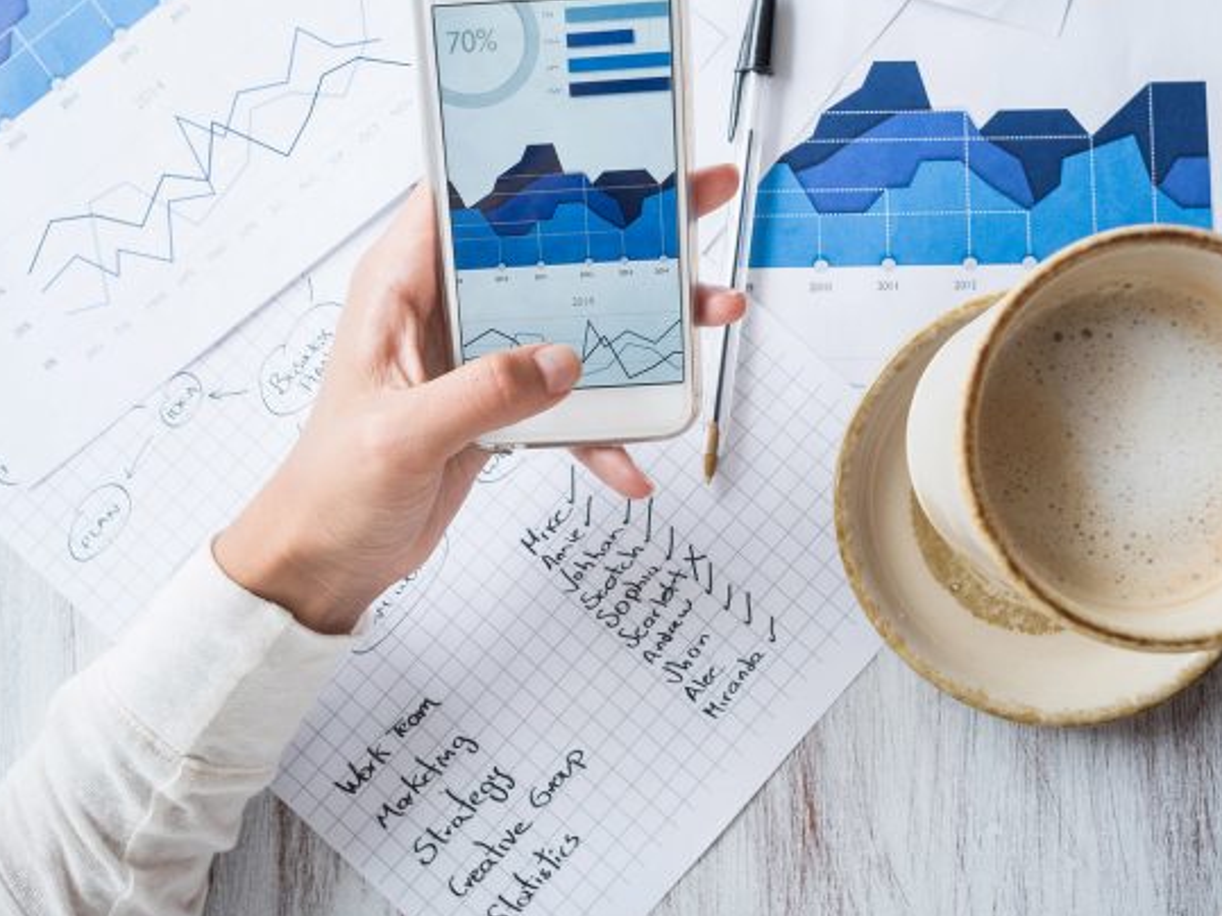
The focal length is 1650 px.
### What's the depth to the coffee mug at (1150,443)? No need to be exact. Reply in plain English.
Somewhere near 15 inches.

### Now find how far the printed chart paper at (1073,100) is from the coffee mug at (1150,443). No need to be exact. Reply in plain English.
That's roughly 6 inches.

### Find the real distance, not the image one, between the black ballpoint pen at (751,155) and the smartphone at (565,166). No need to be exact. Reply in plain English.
Around 3 inches, point to point.

